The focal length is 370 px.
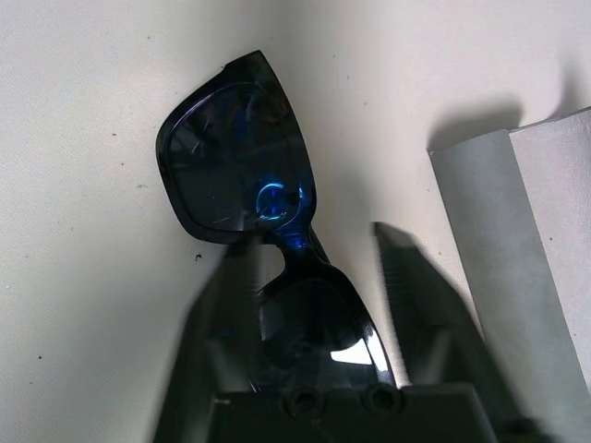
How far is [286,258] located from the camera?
128mm

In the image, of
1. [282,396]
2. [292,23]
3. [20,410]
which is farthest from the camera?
[292,23]

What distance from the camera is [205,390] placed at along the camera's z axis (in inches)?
2.77

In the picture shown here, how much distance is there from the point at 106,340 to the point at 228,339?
0.269 ft

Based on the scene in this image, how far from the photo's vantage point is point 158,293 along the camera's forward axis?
0.14 meters

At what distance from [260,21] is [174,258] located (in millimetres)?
107

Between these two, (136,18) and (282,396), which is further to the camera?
(136,18)

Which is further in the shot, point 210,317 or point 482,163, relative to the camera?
point 482,163

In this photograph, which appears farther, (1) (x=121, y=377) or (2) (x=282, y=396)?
(1) (x=121, y=377)

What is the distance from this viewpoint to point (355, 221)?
16.1 cm

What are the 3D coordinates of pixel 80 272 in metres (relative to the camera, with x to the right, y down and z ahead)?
(-0.079, 0.019, 0.136)

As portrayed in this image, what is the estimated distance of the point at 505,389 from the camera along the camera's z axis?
7.3cm

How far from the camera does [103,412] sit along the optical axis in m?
0.14

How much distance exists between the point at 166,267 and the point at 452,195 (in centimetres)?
13.2

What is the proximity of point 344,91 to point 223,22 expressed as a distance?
0.06 m

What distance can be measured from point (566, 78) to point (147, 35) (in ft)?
0.69

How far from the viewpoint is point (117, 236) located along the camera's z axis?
0.14 metres

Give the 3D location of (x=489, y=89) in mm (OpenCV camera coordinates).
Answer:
(100, -66, 180)

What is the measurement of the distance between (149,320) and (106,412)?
0.04 m

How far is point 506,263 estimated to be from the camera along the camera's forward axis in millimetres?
158

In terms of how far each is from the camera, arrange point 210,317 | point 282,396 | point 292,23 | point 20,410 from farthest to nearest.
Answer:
1. point 292,23
2. point 20,410
3. point 210,317
4. point 282,396

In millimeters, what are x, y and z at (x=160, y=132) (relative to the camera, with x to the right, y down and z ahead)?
(-49, -33, 136)

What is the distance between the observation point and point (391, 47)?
0.17 meters
